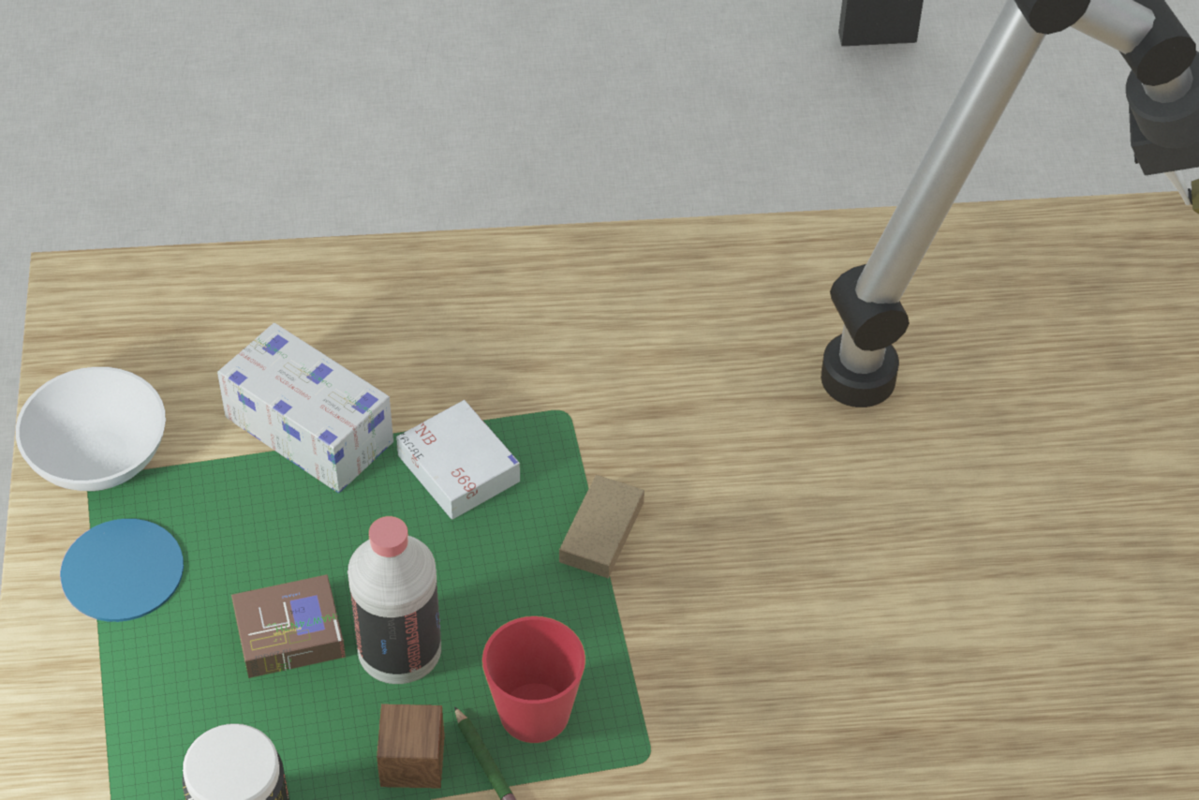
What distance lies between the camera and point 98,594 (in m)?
2.00

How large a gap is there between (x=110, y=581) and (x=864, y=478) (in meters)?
0.66

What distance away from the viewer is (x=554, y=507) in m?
2.07

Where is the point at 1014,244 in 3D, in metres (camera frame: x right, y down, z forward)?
(0.401, -0.151, 2.274)

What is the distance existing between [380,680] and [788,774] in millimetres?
345

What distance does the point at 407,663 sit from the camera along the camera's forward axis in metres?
1.93

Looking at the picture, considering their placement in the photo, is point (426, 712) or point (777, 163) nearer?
point (426, 712)

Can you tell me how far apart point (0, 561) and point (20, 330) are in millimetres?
368

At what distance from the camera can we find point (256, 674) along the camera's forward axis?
1954 millimetres

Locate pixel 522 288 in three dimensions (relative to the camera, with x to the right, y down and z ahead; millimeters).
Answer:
(-73, -105, 2230)

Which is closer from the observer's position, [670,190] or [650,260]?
[650,260]

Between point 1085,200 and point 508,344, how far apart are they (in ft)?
1.94

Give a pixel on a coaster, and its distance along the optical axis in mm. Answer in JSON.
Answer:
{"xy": [122, 570], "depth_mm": 2018}

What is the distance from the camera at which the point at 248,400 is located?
2.07 meters

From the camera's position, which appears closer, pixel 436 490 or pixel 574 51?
pixel 436 490

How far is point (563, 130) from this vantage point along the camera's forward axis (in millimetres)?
3319

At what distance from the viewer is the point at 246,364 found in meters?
2.08

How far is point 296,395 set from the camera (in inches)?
81.12
